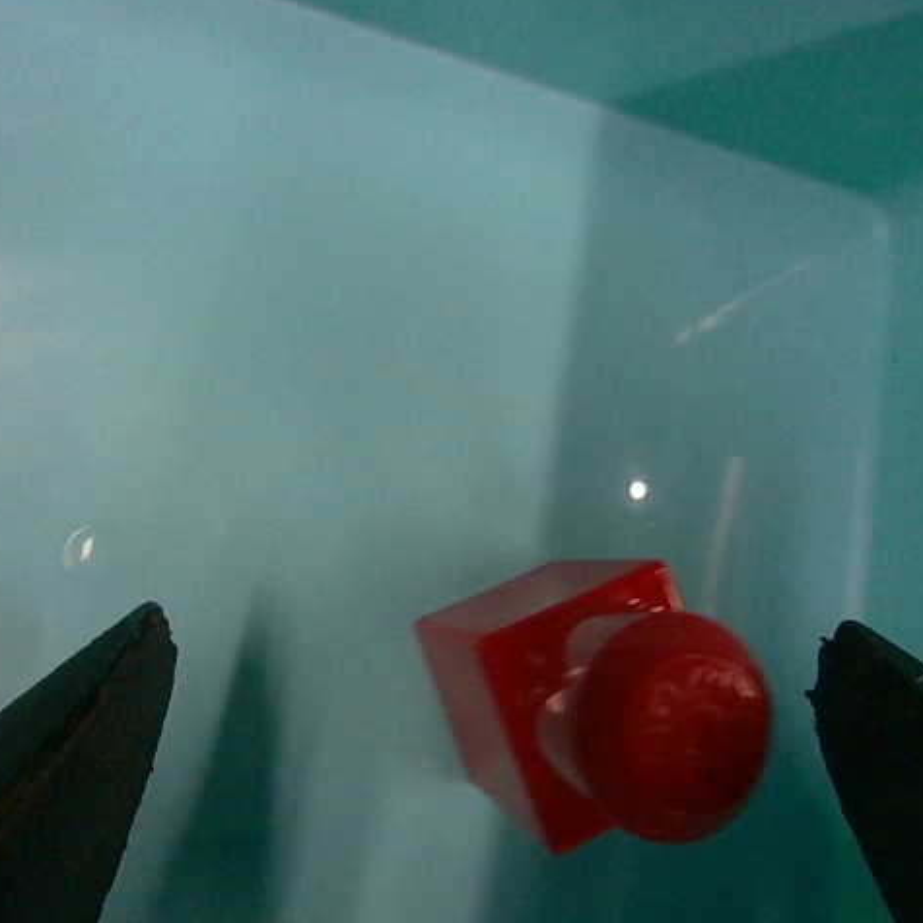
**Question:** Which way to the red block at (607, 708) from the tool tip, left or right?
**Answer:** Right.

